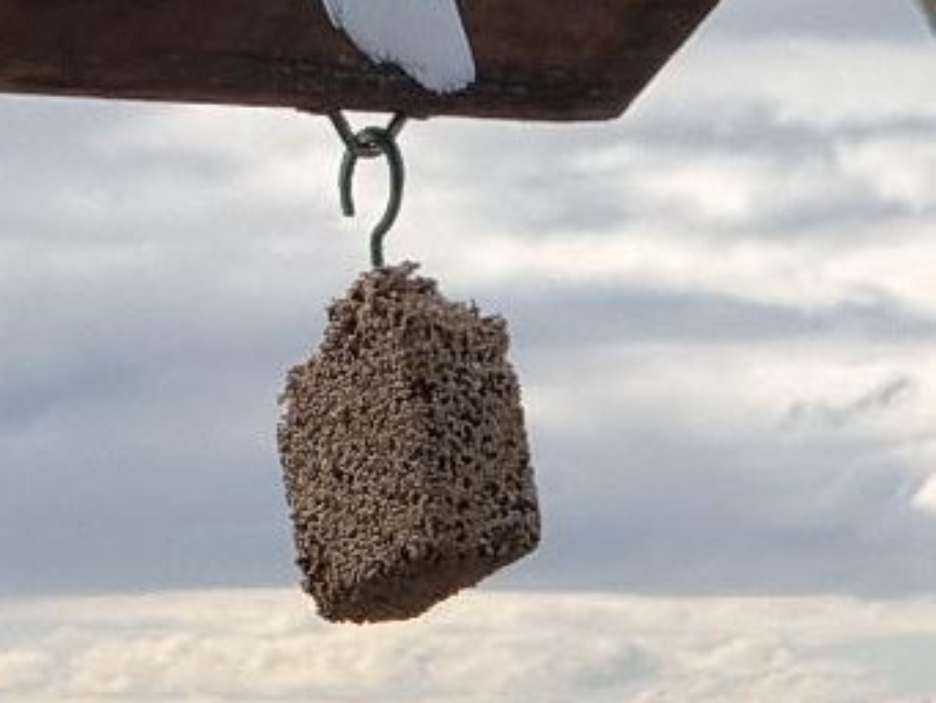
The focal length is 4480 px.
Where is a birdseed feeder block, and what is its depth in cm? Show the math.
Location: (402, 435)
Edge pixels: (391, 122), (413, 616)
Size in the image = sqrt((413 - 391)**2 + (616 - 122)**2) = 494 px
Physical size ~ 16.5 cm
Depth = focal length * physical size / size in the image = 4480 * 16.5 / 494 = 149.6 cm
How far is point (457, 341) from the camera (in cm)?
149.9
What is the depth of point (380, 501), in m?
1.48
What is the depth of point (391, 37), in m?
1.57
